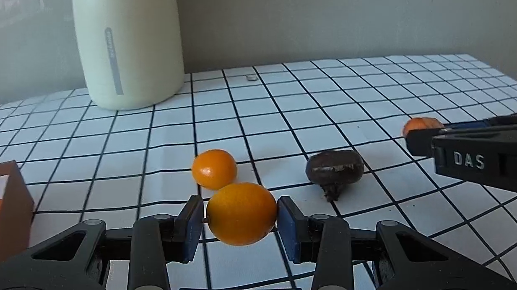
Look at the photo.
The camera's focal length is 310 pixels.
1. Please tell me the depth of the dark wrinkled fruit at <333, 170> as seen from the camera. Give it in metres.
0.210 m.
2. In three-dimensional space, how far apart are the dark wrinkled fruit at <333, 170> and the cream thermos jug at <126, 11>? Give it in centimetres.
26.3 cm.
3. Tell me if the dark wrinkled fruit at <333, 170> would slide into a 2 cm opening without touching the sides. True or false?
False.
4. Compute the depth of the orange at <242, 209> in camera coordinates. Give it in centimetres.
13.4 cm.
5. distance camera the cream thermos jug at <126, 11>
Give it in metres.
0.308 m.
